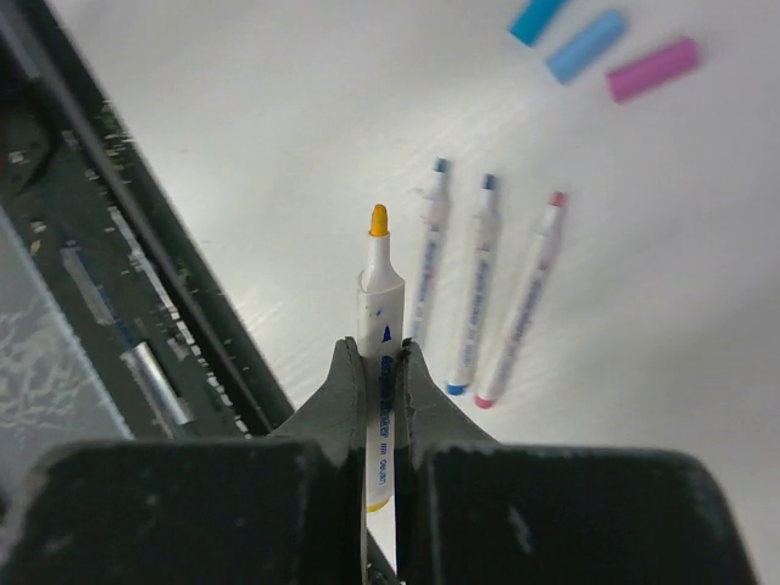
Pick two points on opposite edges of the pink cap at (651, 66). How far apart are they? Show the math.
Real span ≈ 1.2 cm
Opposite edges: (647, 56), (660, 83)
Span in the image = √((660 − 647)² + (83 − 56)²) = 30 px
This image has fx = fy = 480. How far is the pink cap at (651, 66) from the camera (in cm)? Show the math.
Distance = focal length × real span / span in the image = 480 × 1.2 / 30 = 19.2 cm
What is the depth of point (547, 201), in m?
0.217
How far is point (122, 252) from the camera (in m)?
0.347
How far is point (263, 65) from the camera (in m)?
0.267
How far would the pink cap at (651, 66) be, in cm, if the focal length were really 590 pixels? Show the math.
Distance = focal length × real span / span in the image = 590 × 1.2 / 30 = 23.6 cm
